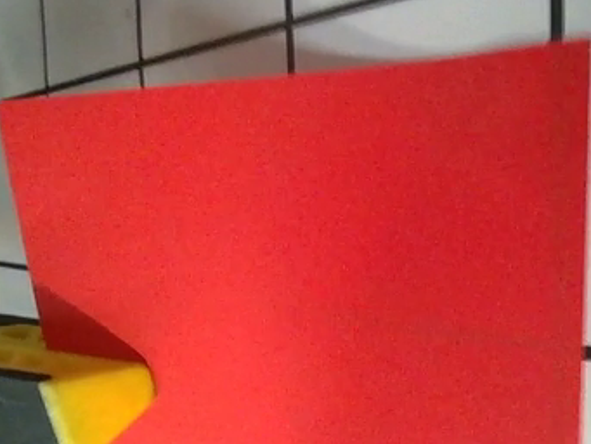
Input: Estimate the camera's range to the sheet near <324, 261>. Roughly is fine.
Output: 0.22 m
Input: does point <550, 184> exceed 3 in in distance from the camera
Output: Yes
